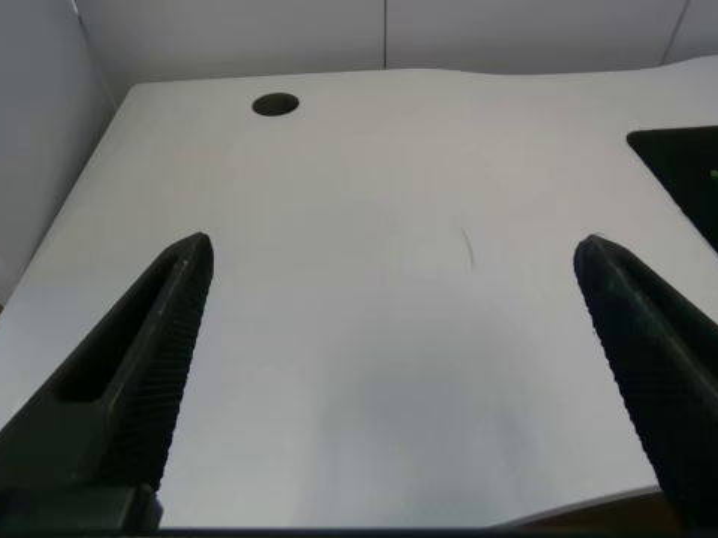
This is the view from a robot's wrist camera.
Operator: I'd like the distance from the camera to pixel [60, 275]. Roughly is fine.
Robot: I'd say 41 cm.
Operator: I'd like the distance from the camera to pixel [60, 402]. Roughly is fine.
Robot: I'd say 8 cm.
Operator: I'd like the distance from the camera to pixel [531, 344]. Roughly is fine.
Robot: I'd say 35 cm.
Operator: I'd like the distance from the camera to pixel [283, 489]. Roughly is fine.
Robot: I'd say 29 cm.
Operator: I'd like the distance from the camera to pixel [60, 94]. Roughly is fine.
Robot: I'd say 53 cm.
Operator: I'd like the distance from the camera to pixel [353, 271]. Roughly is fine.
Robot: I'd say 41 cm.
